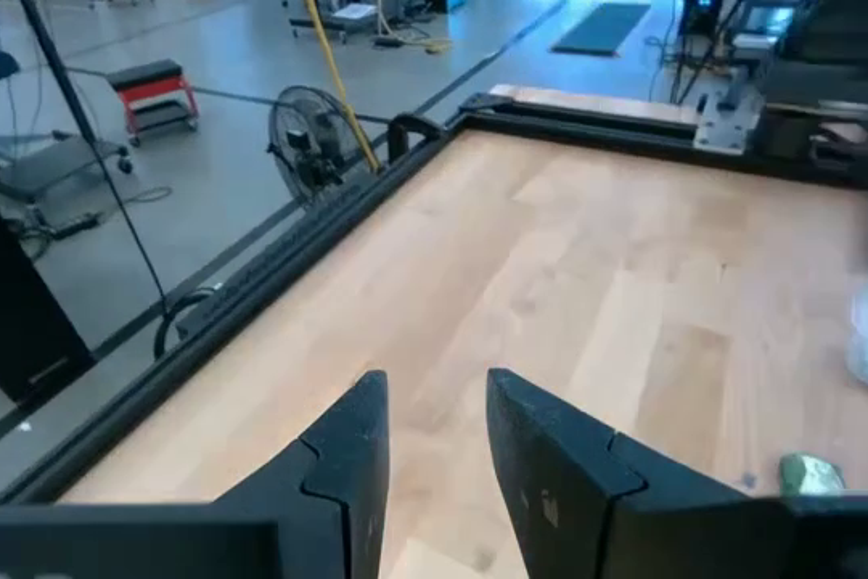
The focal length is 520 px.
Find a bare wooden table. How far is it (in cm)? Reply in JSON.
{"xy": [574, 274], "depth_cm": 46.6}
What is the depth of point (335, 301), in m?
0.458
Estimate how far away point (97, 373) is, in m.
1.666
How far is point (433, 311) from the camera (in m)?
0.440
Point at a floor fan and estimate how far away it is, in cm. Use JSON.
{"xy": [304, 140], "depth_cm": 177.2}
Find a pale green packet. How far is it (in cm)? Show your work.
Location: (810, 473)
Edge pixels: (780, 475), (841, 472)
Size in pixels = sqrt((841 - 780)**2 + (475 - 472)**2) = 61 px
Physical size ~ 3.3 cm
Depth = focal length * physical size / size in pixels = 520 * 3.3 / 61 = 28.1 cm
